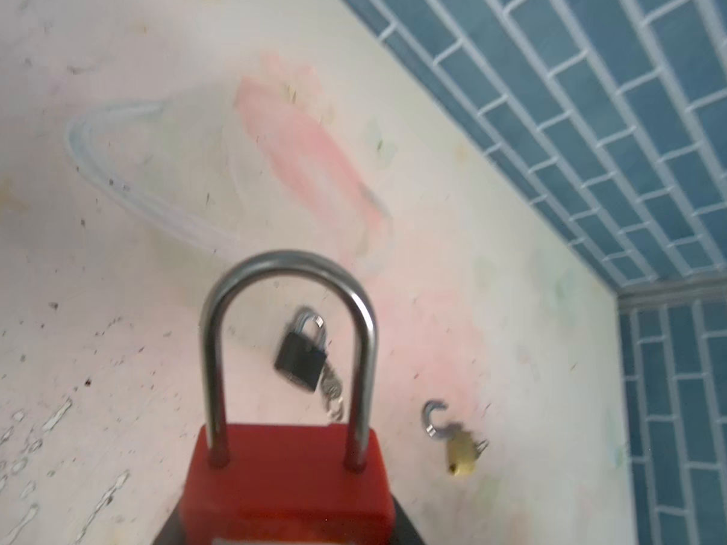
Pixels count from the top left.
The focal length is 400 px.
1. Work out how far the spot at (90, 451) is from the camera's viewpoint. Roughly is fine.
The camera is 18 cm from the spot at (90, 451).
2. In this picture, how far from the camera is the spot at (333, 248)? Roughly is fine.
Close to 34 cm.
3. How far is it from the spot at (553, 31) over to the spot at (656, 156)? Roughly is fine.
Just about 22 cm.
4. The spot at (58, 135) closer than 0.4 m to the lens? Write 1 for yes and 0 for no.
1
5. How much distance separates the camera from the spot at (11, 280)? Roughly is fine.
It's about 17 cm away.
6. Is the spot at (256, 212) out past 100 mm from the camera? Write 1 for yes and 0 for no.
1
